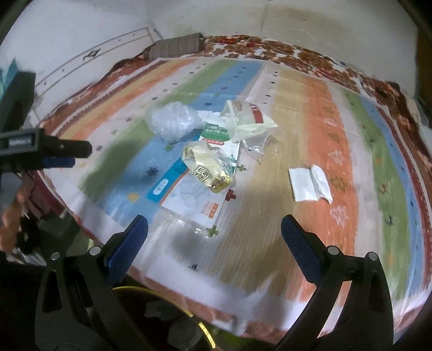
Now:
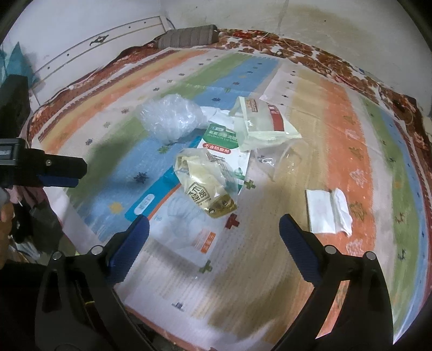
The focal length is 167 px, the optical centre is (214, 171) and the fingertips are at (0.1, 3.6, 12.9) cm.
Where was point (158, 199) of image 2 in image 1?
[171, 182]
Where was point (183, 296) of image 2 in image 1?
[198, 257]
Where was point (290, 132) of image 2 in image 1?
[268, 123]
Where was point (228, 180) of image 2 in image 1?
[224, 163]
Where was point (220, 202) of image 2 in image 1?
[220, 179]
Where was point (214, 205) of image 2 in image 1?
[215, 181]
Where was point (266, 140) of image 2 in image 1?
[250, 131]
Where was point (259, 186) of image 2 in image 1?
[249, 168]
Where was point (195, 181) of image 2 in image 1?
[199, 164]
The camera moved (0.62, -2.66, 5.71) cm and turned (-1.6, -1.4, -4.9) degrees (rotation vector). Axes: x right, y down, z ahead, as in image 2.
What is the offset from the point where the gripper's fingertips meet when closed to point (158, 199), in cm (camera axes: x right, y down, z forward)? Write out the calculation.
Match in image 1: (171, 182)
Lens distortion: small
Corrected for the turn = (171, 182) rotated by (1.6, 1.4, 4.9) degrees = (175, 174)
Parallax in y = 174 - 199 = -25 px
Pixels from centre = 174 - 171 = 3 px
Depth = (focal length × move down - pixels from centre × move ahead) / parallax = (167 × (-2.66) - 3 × 5.71) / (-25) = (-444.22 - 17.13) / (-25) = -461.35 / (-25) = 18.5 cm
Right of the camera ≈ -6.5 cm
Down from the camera ≈ 3.3 cm
From the fingertips = (right, down, depth) - fingertips = (-6.5, 3.3, 18.5) - (0.1, 3.6, 12.9) = (-6.6, -0.3, 5.6) cm
Would the fingertips close on that exact spot? no
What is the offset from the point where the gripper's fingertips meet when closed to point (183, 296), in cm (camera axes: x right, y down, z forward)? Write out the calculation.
Match in image 1: (198, 257)
Lens distortion: too large to triangulate
Depth ≈ 13.3 cm
Right of the camera ≈ -3.1 cm
Down from the camera ≈ 12.9 cm
From the fingertips = (right, down, depth) - fingertips = (-3.1, 12.9, 13.3) - (0.1, 3.6, 12.9) = (-3.2, 9.3, 0.4) cm
Would the fingertips close on that exact spot? no
